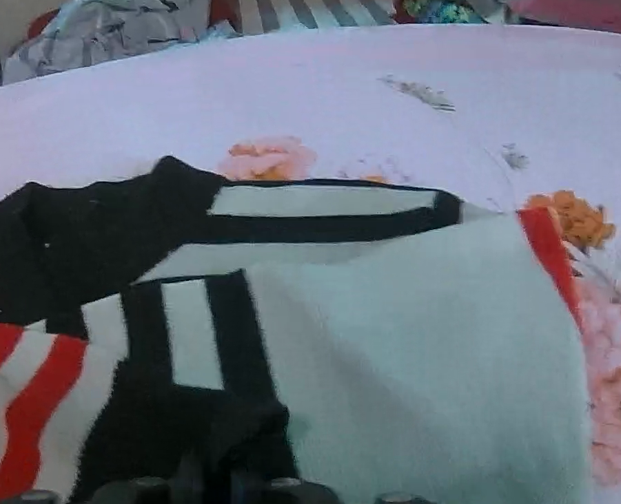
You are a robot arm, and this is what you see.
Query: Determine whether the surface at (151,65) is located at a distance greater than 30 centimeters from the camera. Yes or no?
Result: yes
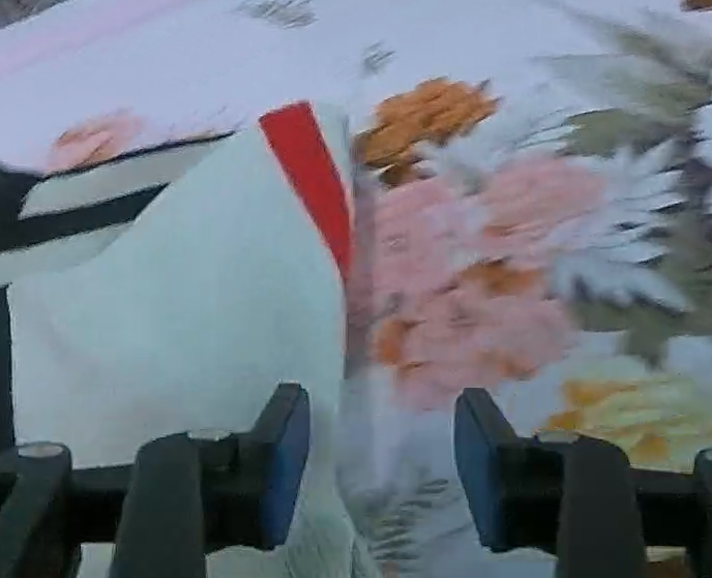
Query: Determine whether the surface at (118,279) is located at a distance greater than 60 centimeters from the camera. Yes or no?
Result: no
